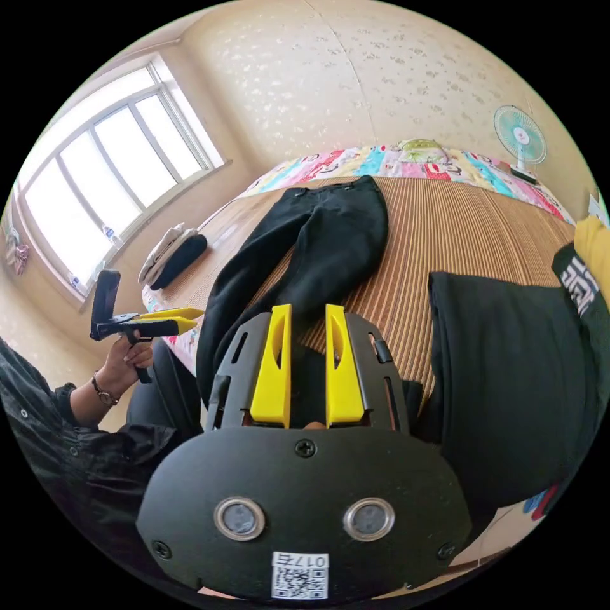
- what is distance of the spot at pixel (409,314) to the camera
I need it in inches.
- 9.6 in
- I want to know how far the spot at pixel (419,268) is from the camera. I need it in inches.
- 11.2 in
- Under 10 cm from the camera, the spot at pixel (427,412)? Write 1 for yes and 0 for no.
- 0
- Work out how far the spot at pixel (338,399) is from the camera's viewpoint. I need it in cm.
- 6.4 cm
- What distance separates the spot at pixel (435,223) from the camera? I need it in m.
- 0.339 m
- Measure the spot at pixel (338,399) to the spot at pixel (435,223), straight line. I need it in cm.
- 48.9 cm
